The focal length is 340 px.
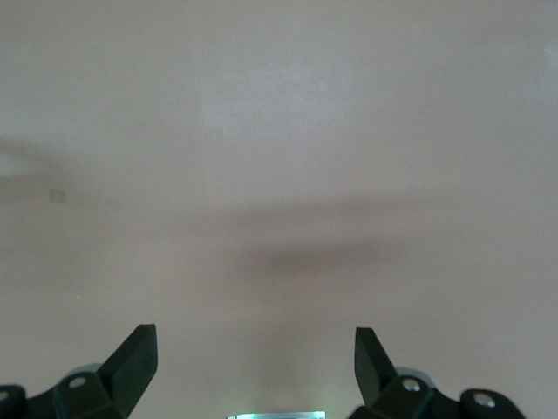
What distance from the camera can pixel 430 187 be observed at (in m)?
0.571

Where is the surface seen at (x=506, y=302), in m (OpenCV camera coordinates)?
(0.409, 0.166, 0.608)

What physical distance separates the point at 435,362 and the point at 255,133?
540mm

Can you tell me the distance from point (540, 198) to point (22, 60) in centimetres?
89.6

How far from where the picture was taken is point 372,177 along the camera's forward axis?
1.874ft

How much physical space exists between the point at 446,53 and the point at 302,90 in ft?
0.765

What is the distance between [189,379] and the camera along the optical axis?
0.661 m

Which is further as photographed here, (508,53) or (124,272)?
(124,272)

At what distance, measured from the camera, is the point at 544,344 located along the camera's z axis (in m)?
0.621

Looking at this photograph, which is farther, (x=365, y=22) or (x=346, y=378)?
(x=346, y=378)

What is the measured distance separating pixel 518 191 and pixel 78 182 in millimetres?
759

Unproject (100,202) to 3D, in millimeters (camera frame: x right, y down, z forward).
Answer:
(-320, -14, 595)

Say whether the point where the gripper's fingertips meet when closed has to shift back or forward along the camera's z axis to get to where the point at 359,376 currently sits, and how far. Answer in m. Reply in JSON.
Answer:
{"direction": "back", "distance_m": 0.021}

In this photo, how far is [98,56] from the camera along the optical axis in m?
0.546

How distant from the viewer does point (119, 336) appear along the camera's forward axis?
64.7 centimetres

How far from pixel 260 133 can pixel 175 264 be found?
279mm

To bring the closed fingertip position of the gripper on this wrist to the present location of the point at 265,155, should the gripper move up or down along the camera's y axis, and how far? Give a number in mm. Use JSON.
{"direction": "up", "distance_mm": 152}

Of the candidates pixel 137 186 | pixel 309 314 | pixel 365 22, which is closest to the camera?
pixel 365 22

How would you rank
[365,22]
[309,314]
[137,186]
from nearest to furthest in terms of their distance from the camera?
[365,22] < [137,186] < [309,314]

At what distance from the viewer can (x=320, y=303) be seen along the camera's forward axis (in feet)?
2.033

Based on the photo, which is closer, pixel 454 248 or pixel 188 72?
pixel 188 72

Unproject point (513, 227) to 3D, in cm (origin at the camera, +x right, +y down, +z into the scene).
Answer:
(40.4, 2.9, 58.0)

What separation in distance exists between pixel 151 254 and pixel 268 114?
32.6 centimetres

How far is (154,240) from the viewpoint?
606 mm

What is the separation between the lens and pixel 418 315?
0.618m

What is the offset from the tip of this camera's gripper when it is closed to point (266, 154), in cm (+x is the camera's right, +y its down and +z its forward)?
(-1.4, -15.4, 40.5)

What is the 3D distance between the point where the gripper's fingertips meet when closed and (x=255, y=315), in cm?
48.6
